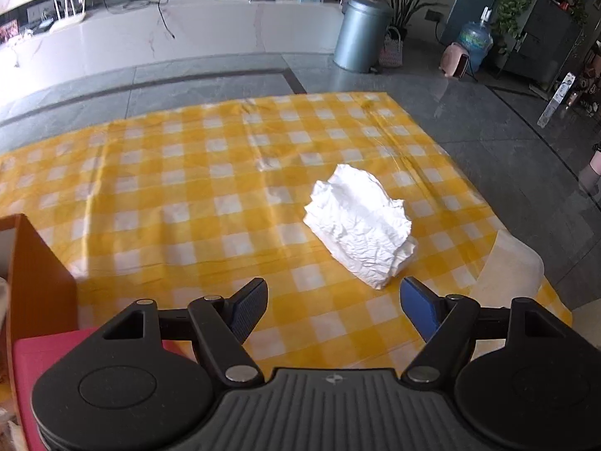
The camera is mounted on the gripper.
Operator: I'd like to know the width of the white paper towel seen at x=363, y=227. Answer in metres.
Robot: 0.125
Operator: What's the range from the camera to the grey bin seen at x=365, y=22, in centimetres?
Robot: 136.2
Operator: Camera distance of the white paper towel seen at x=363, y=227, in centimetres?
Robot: 29.4
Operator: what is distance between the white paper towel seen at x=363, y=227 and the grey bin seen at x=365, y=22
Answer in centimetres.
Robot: 144.1
